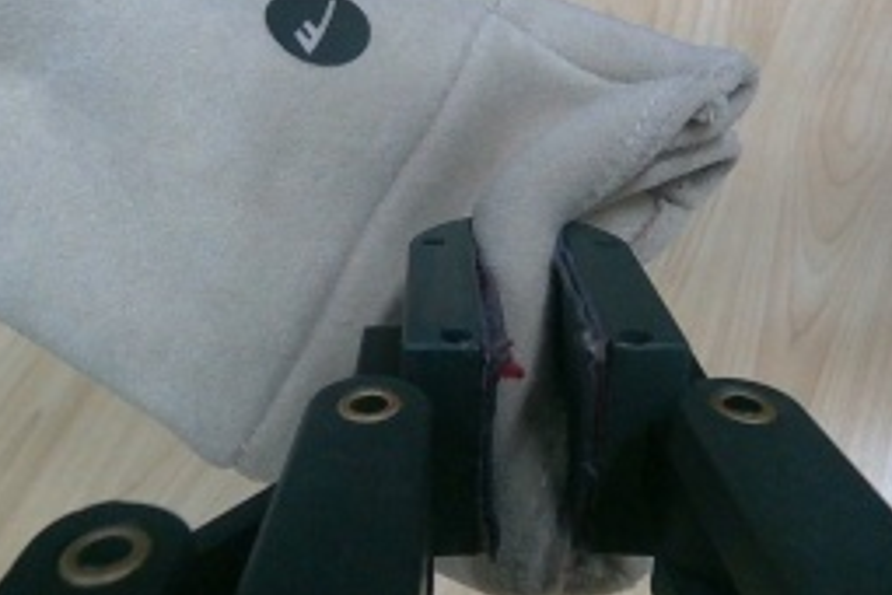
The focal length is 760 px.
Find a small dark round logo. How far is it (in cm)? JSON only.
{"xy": [313, 19], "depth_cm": 12.6}
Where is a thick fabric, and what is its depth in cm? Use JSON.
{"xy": [5, 75], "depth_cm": 11.5}
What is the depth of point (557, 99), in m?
0.124
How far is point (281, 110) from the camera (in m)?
0.117
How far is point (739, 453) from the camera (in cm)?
6.4
